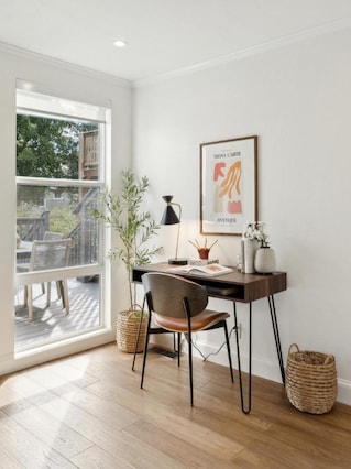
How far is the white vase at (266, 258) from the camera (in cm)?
288.3
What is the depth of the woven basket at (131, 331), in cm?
365.0
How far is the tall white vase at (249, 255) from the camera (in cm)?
295.9
